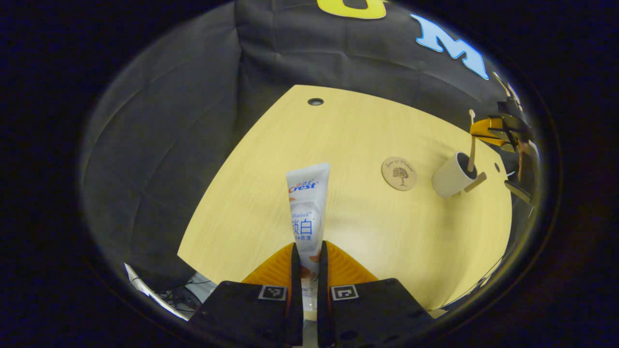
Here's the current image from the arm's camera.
Can the camera see the wooden desktop right now? Answer yes or no.
Yes
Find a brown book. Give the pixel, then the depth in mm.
No brown book in view, so I can't say.
In this picture, how far from the camera is the round wooden coaster? (Unit: mm)
355 millimeters
